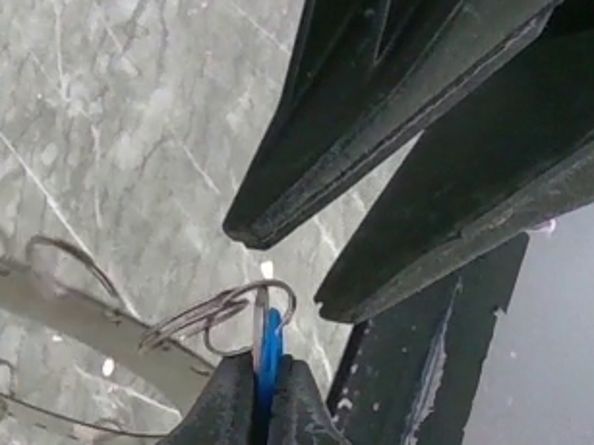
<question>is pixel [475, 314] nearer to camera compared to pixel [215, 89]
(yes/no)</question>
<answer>No.</answer>
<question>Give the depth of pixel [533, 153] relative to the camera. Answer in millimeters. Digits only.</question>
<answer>154</answer>
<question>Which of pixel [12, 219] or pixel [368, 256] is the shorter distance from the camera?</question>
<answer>pixel [368, 256]</answer>
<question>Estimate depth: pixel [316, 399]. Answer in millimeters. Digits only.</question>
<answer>118</answer>
